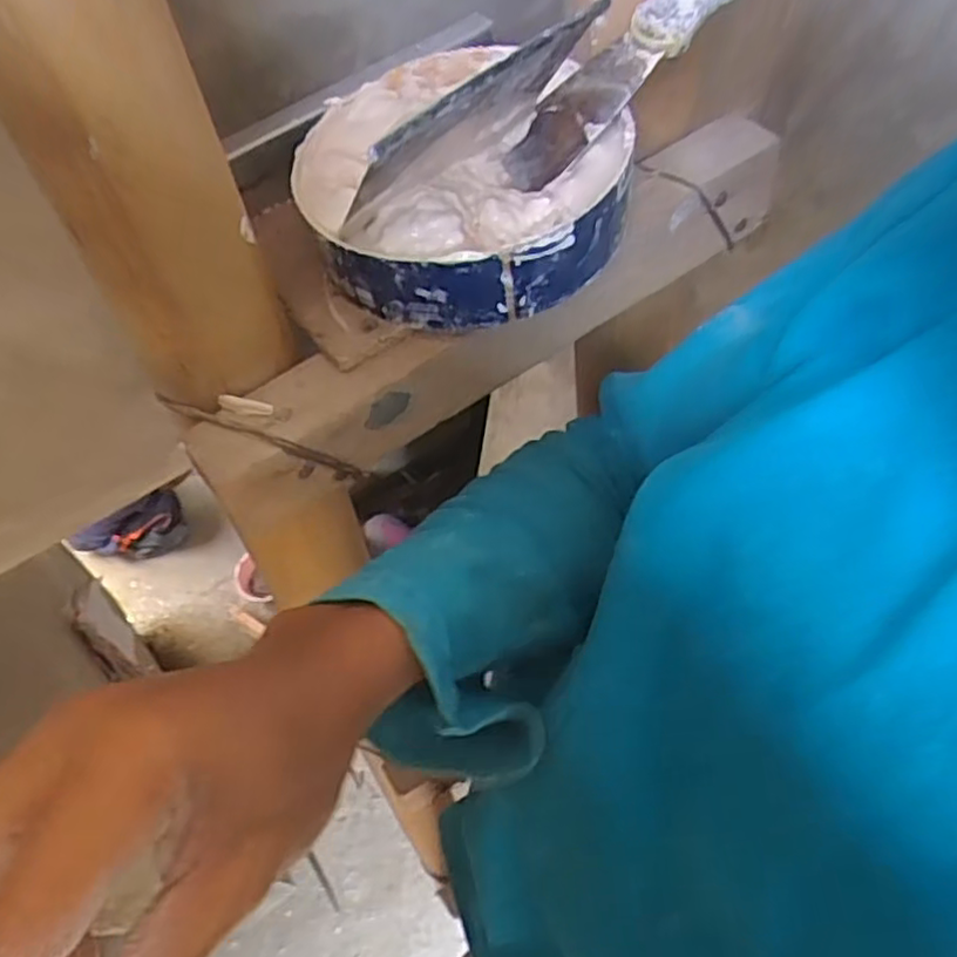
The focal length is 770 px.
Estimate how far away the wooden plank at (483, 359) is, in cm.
36.4
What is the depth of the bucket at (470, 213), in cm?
34.4
